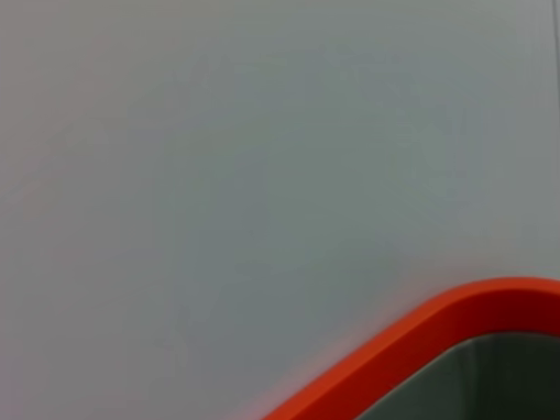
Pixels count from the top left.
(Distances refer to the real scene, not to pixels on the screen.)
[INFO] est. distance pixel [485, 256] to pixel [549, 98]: 8.1 centimetres
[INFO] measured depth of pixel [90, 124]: 19.6 centimetres
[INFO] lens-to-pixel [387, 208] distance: 27.2 centimetres
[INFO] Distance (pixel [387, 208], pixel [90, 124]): 12.7 centimetres
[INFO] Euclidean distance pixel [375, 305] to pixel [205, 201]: 9.7 centimetres
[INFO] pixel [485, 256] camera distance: 31.7 centimetres
